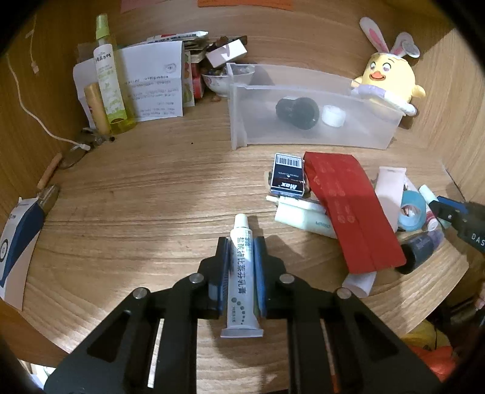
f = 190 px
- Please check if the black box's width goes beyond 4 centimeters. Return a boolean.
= false
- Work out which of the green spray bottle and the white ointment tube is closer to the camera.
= white ointment tube
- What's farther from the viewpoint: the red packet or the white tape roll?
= white tape roll
